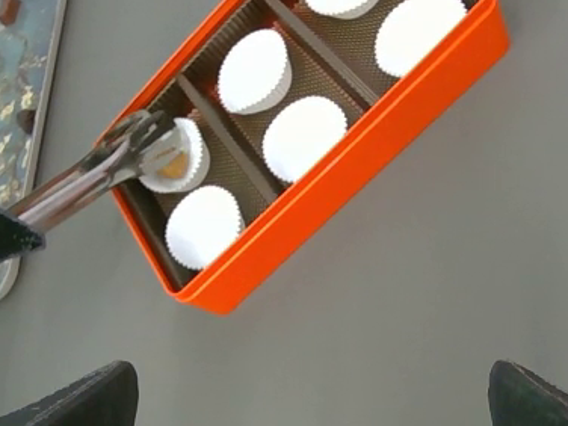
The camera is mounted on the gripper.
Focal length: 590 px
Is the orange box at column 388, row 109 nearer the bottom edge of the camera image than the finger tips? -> No.
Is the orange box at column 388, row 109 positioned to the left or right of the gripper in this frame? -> Right.
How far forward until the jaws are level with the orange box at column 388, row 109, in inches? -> 11.1 in.
